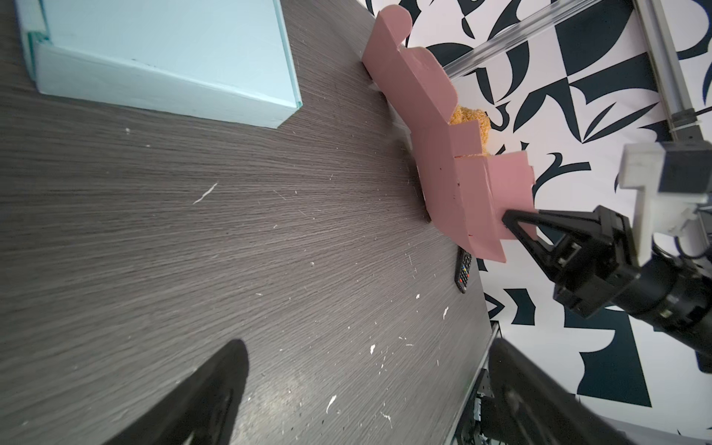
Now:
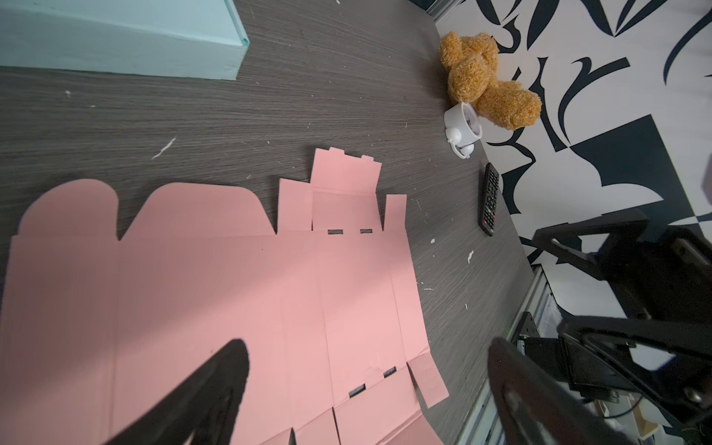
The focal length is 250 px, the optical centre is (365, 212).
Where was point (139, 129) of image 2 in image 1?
[186, 172]
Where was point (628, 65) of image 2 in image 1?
[589, 168]
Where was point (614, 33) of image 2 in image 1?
[582, 140]
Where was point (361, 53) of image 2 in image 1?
[380, 110]
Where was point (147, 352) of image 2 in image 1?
hidden
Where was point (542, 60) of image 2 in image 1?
[524, 144]
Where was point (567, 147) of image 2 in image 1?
hidden
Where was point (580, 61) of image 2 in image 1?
[553, 154]
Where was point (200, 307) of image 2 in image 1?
hidden
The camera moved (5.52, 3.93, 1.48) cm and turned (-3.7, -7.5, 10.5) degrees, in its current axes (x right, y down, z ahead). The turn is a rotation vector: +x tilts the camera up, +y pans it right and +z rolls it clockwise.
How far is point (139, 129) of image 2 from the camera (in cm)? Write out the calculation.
In image 1: (186, 172)
Lens distortion: small
Without the rotation = (186, 172) rotated by (3.7, 7.5, -10.5) degrees = (225, 187)
Shift in x = 225 - 139 = 86 px
Pixels from centre = 225 - 365 = -140 px
Depth = (focal length · move right - pixels from centre · move ahead) / shift = (250 · 5.52 - (-140) · 1.48) / 86 = (1380 - (-207.2)) / 86 = 1587.2 / 86 = 18.5 cm
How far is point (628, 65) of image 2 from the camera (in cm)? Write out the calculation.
In image 1: (589, 168)
Lens distortion: small, but non-square pixels can throw off triangulation
Depth ≈ 50.5 cm
